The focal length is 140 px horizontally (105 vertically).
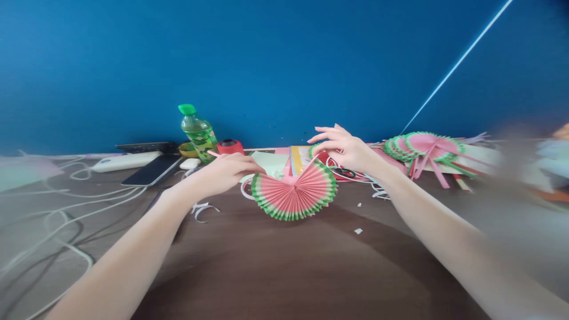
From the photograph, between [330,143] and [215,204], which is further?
[215,204]

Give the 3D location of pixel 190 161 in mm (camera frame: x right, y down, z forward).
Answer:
(-259, 1, 414)

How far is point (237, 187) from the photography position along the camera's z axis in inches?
13.36

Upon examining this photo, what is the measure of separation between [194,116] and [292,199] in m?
0.325

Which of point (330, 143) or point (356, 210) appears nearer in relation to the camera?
point (330, 143)

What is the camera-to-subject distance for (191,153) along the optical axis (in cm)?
42.1

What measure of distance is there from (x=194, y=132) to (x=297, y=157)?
29.1cm

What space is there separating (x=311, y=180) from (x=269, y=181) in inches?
3.00

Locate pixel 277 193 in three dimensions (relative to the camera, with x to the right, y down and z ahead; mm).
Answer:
(-3, 74, 246)

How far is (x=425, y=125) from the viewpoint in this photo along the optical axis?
1.452ft

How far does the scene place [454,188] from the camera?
352mm

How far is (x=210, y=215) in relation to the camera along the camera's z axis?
0.921 ft

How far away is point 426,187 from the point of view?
1.225 feet

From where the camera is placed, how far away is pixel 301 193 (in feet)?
0.811

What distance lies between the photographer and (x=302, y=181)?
0.249 m

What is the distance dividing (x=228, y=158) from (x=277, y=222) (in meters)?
0.183

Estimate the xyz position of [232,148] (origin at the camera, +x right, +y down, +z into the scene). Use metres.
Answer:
(-0.125, -0.047, 0.380)

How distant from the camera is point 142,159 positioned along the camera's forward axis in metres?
0.409

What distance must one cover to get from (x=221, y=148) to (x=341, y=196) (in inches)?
13.33

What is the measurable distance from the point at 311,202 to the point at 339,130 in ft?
0.580
